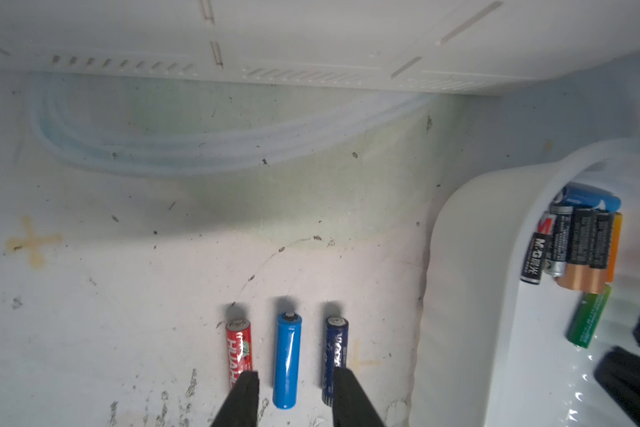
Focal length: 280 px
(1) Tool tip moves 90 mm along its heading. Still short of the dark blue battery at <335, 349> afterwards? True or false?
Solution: false
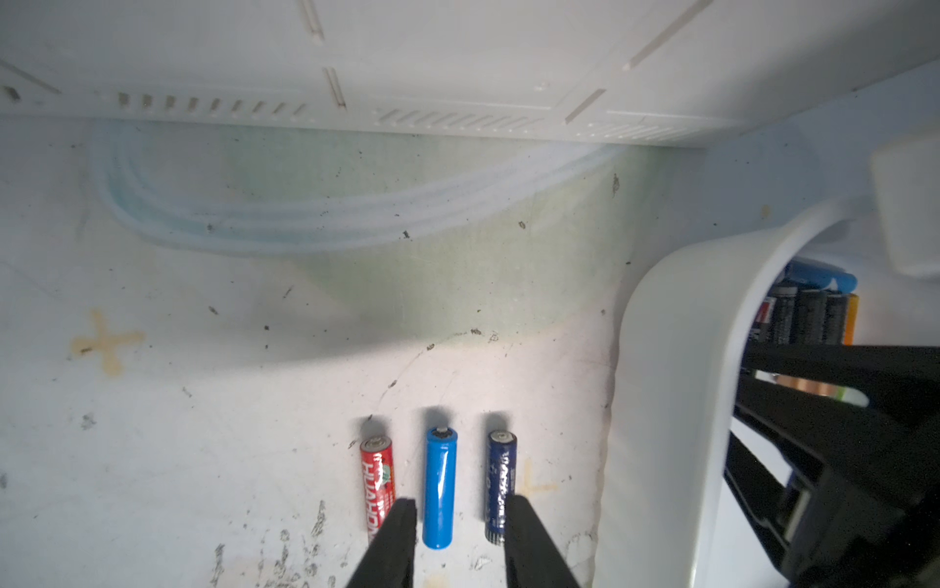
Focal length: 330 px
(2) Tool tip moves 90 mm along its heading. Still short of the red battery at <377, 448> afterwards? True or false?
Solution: false
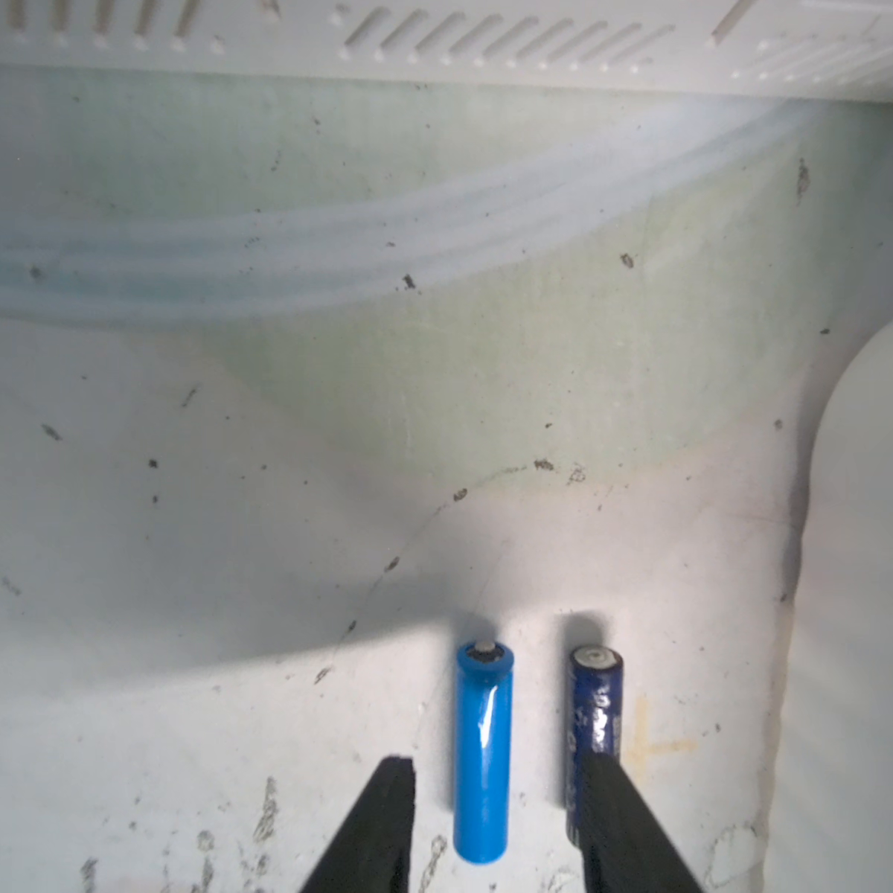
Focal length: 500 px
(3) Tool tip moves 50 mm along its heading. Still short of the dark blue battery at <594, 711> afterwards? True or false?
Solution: false
